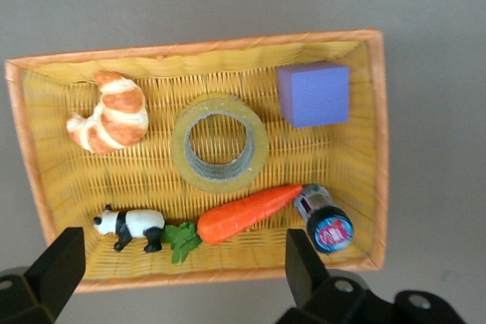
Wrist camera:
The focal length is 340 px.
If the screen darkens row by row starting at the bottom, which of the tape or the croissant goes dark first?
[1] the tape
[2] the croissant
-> [1]
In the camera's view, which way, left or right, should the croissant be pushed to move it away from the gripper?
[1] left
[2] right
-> [1]
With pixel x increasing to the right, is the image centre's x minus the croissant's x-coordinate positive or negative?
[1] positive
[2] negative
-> [1]
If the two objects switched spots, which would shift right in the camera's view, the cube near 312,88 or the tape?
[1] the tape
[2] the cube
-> [1]
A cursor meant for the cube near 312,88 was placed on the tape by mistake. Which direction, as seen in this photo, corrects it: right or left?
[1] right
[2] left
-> [1]
